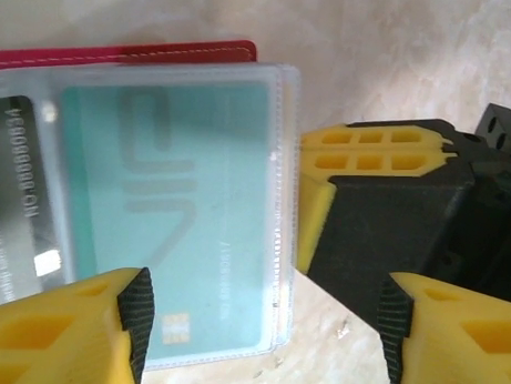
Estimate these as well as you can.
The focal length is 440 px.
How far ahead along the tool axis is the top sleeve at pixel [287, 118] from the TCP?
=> 4.0 cm
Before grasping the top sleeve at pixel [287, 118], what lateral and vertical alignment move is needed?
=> 0.6 cm right; 2.3 cm up
